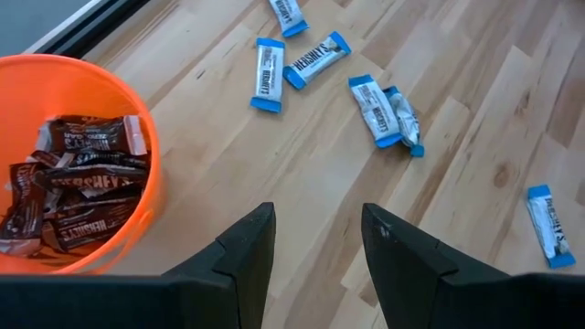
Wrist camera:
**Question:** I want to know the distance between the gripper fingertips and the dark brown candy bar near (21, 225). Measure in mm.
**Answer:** roughly 232 mm

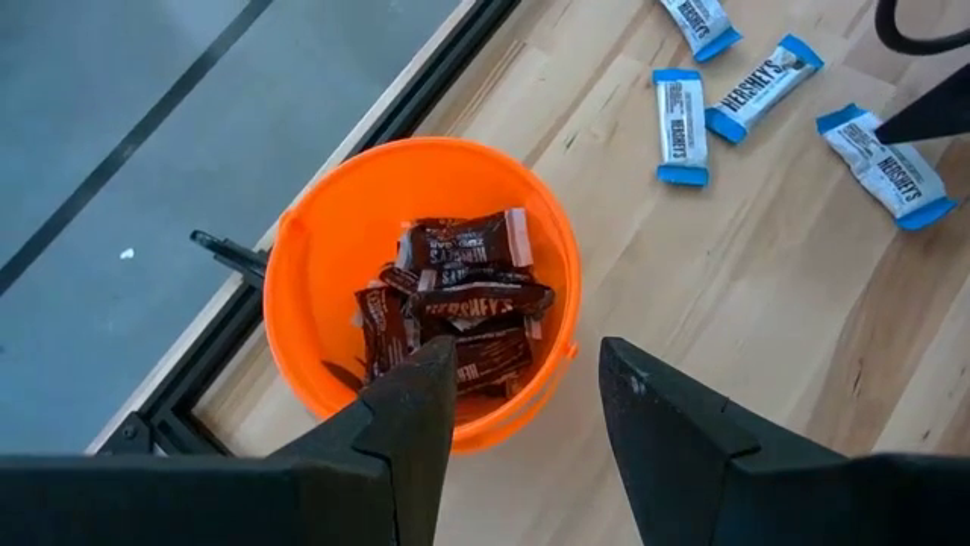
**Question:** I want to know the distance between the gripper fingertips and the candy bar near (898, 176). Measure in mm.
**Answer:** roughly 328 mm

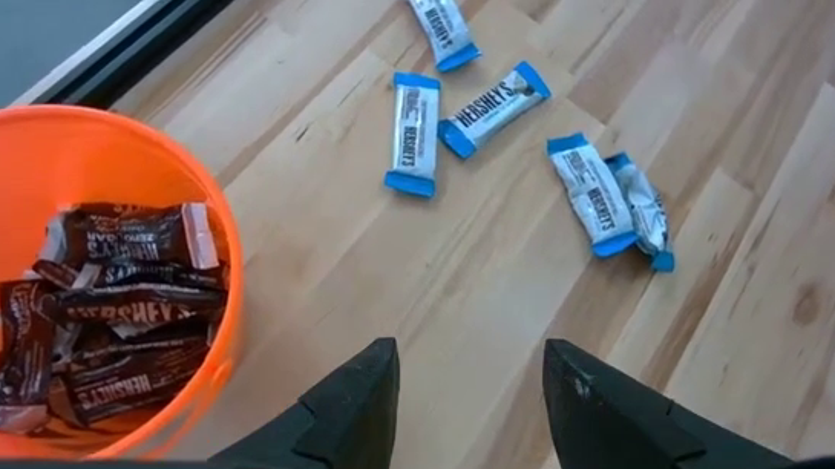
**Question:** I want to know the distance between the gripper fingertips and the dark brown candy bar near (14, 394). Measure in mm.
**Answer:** roughly 219 mm

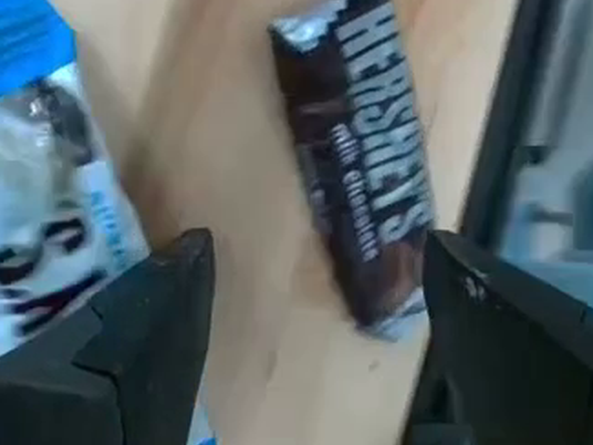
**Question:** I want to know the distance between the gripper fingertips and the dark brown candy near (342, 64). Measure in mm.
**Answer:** roughly 38 mm

